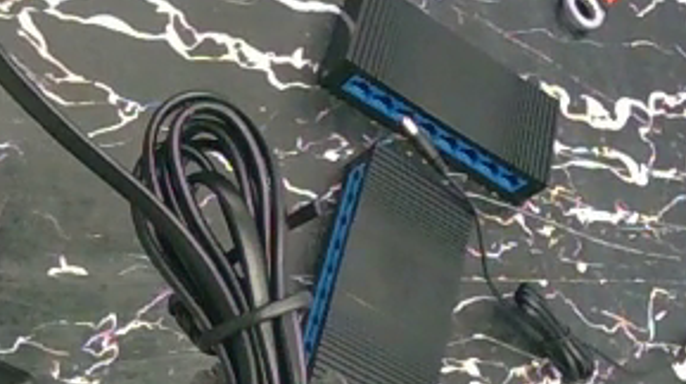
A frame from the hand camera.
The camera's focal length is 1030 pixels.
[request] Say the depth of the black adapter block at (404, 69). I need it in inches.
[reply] Somewhere near 21.7 inches.
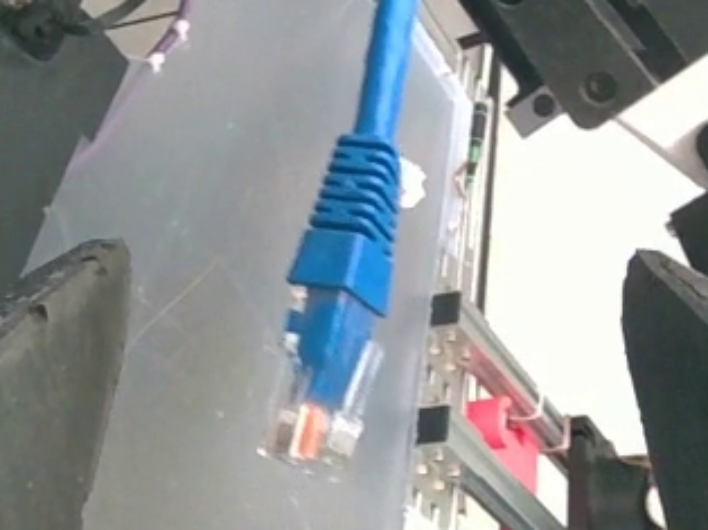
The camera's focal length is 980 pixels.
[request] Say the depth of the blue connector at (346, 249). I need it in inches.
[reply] Somewhere near 4.8 inches.
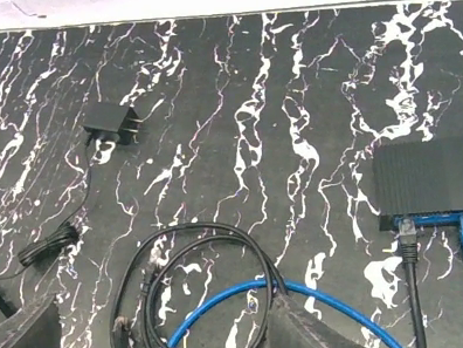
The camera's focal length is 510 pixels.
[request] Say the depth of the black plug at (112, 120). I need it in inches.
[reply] Somewhere near 21.3 inches.
